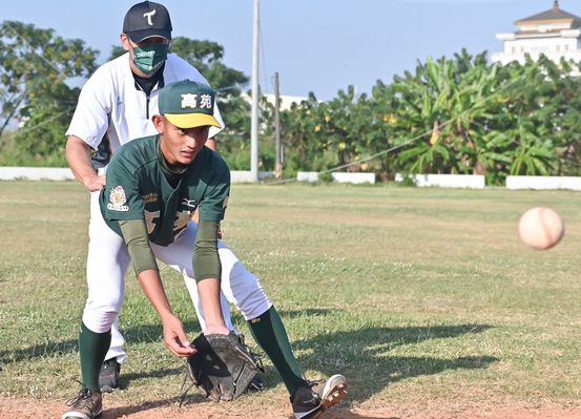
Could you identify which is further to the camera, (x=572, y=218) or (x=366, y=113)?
(x=366, y=113)

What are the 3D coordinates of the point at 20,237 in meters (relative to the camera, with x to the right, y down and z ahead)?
(-4.41, 0.46, 15.76)

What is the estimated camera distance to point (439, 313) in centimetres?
890

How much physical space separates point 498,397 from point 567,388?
59 cm

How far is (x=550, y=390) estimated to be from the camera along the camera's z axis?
19.5ft

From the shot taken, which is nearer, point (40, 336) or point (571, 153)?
point (40, 336)

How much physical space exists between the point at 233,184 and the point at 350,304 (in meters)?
34.0

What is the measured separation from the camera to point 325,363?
6454 mm

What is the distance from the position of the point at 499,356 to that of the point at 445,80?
133ft

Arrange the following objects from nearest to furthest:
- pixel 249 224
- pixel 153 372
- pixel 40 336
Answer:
pixel 153 372, pixel 40 336, pixel 249 224

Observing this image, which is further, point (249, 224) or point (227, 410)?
point (249, 224)

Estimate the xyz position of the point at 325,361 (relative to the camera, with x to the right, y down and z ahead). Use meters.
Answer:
(0.24, 1.03, 6.52)

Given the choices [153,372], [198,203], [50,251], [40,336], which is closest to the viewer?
[198,203]

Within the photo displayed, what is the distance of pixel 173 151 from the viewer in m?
4.70

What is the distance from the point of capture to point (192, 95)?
179 inches

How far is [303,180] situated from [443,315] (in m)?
37.0

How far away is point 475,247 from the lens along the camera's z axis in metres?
15.8

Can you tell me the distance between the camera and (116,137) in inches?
241

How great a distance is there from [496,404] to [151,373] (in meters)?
2.18

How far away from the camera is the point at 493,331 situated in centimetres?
799

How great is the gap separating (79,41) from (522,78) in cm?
2349

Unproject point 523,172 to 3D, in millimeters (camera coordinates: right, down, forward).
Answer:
(10705, -1688, 44072)

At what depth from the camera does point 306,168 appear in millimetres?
48341
